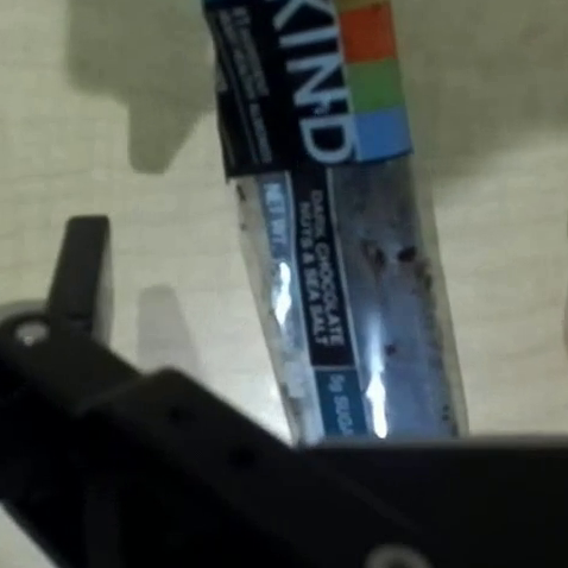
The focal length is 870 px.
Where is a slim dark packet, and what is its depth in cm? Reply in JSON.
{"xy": [313, 130], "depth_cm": 16.3}
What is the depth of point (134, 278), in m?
0.200
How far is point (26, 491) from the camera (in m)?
0.116
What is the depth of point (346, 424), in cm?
17.7
